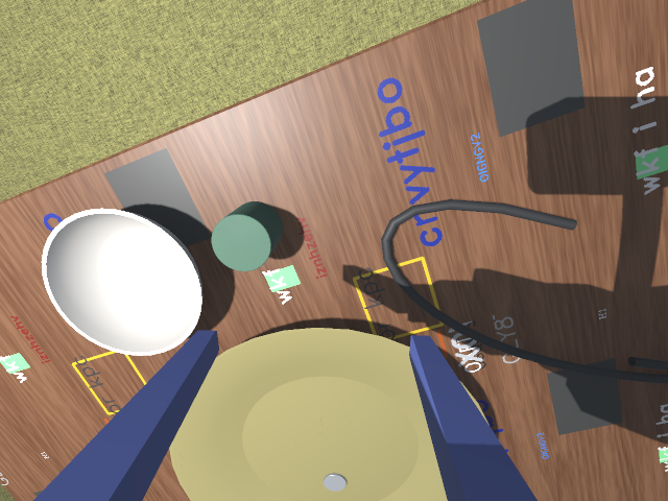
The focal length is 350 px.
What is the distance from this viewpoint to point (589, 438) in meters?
0.285

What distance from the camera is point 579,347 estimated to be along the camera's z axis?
25.6 cm

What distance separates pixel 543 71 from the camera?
0.647 ft

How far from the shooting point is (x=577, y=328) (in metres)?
0.251

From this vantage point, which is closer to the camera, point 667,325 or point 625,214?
point 625,214

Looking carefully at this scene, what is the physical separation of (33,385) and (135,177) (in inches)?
8.61

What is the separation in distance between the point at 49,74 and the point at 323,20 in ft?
2.169

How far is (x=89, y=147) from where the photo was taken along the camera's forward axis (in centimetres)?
88.0

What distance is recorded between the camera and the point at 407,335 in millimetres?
261

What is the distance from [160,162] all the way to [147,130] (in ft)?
2.482

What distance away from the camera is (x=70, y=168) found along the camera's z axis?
0.901 metres

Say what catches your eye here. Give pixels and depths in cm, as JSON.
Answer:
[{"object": "plate", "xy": [309, 423], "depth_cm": 29.1}, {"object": "bowl", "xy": [122, 281], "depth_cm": 25.5}, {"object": "cylinder", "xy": [247, 236], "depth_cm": 20.3}, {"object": "coin", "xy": [334, 481], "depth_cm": 31.0}]

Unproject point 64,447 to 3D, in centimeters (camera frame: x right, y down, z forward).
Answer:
(-25.1, 18.3, 32.4)

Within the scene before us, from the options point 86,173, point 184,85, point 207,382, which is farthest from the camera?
point 184,85

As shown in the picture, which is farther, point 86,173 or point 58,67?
point 58,67

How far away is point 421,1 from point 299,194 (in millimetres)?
732

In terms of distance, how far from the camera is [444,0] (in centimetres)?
73.0

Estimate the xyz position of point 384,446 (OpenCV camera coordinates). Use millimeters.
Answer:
(43, 166, 295)
